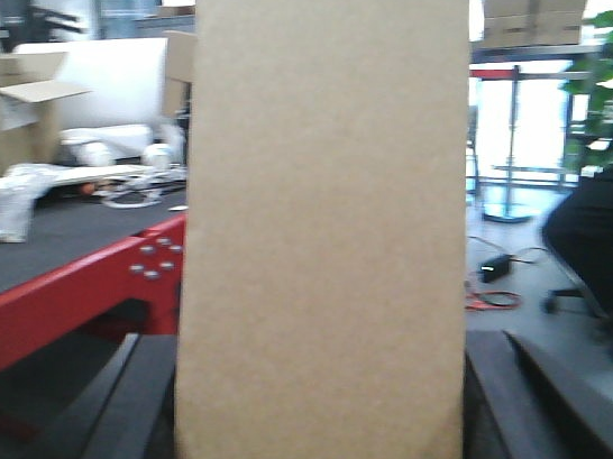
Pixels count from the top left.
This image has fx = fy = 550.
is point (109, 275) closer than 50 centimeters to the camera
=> Nope
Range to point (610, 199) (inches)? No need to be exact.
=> 69 inches
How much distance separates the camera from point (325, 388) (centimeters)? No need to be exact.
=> 9 centimeters
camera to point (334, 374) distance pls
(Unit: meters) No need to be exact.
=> 0.09 meters
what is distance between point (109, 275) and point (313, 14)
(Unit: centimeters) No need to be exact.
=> 97 centimeters
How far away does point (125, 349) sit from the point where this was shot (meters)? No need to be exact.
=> 0.11 meters
